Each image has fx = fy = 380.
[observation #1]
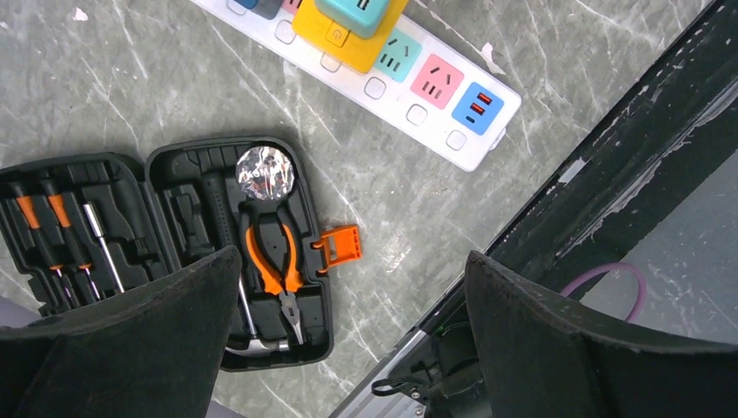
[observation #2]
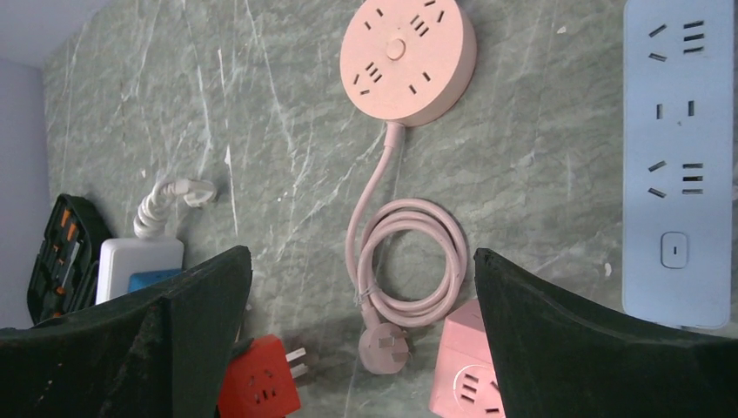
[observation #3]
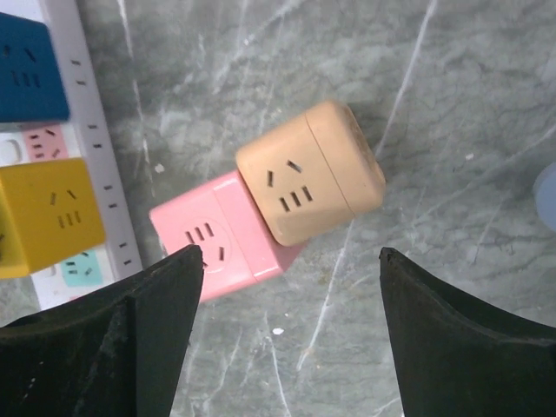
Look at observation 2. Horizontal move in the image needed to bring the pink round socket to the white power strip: right.
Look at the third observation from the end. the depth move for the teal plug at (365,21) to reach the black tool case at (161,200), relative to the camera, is farther
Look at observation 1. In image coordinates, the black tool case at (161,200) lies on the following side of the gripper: left.
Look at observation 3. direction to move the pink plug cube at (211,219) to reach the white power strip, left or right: left
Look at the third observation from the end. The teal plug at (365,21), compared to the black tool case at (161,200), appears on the right side in the image.
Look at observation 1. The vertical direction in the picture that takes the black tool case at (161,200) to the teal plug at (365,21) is up.
